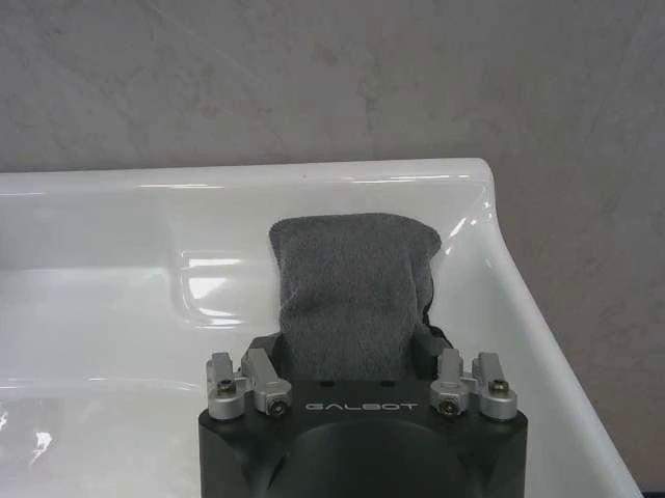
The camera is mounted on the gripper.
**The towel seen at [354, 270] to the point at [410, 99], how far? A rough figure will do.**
5 inches

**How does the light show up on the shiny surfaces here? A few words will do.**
As bright, glossy reflections

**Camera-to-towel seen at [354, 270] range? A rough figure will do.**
8 inches

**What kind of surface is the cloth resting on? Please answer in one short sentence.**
It is resting on a glossy white basin that looks like a bathtub or sink.

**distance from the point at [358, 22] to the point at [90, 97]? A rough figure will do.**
6 inches

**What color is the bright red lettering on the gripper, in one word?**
White

